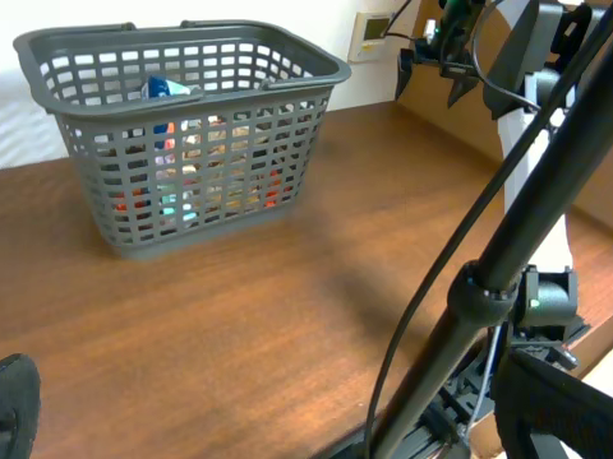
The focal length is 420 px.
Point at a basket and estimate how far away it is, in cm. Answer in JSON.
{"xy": [192, 158], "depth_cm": 56.1}
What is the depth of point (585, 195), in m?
0.930
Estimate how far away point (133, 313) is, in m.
0.581
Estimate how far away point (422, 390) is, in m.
0.315
